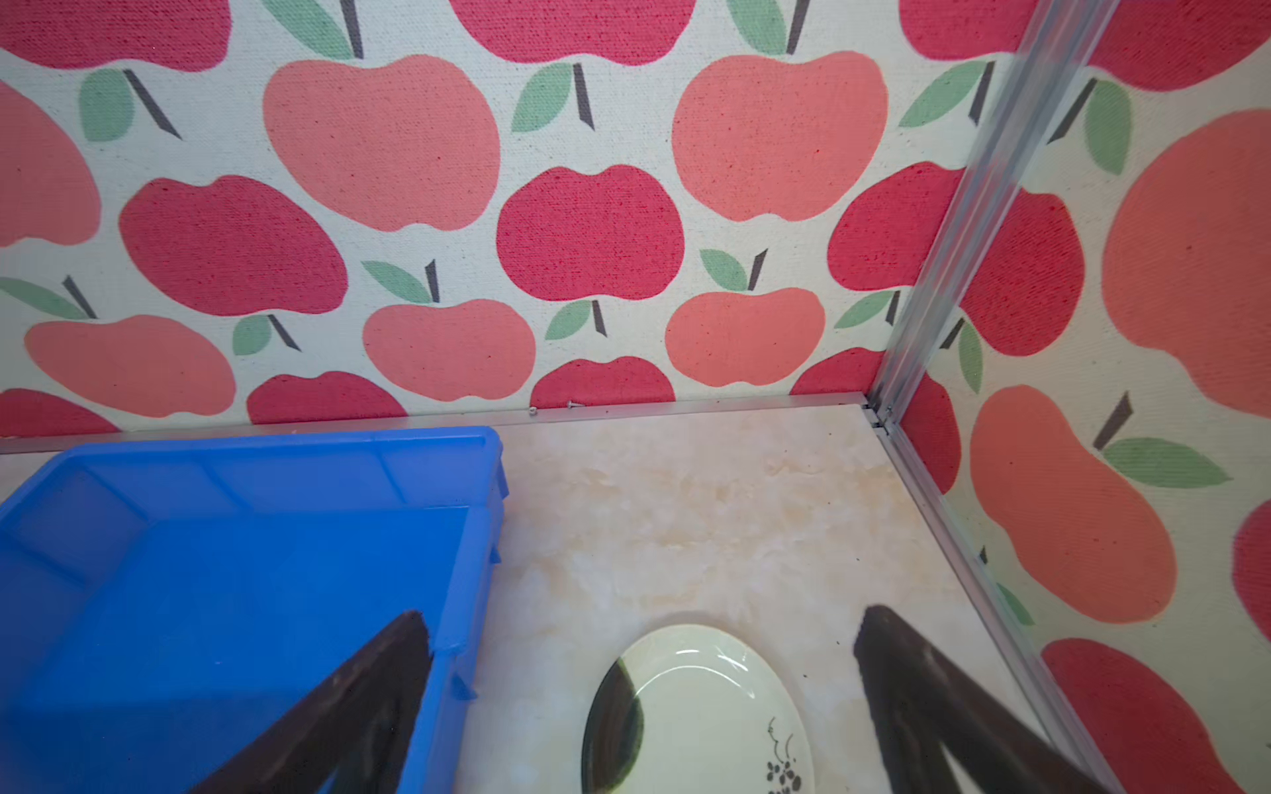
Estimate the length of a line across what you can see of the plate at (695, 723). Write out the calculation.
Physical size ≈ 14.4 cm
Edge pixels: (591, 709), (796, 709)
Size in the image = 796 − 591 = 205 px
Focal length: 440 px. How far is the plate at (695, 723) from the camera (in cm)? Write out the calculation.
Distance from the camera = focal length × physical size / size in the image = 440 × 14.4 / 205 = 30.9 cm
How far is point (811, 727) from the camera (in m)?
0.32
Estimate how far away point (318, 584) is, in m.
0.38
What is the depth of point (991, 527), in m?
0.43
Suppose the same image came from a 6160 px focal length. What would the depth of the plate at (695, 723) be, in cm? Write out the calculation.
Distance from the camera = focal length × physical size / size in the image = 6160 × 14.4 / 205 = 432.7 cm
